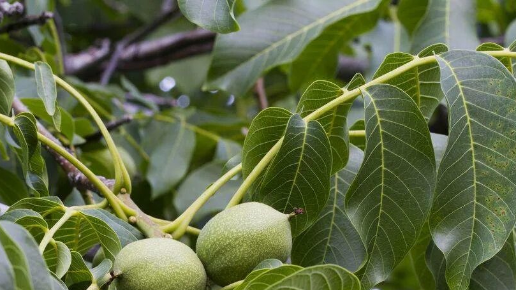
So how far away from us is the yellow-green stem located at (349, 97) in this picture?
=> 589 millimetres
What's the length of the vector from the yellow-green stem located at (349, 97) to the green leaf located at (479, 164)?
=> 84 millimetres
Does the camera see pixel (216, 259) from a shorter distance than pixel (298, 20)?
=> yep
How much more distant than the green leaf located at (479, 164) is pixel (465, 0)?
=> 286 millimetres
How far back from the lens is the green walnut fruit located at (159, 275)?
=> 534 millimetres
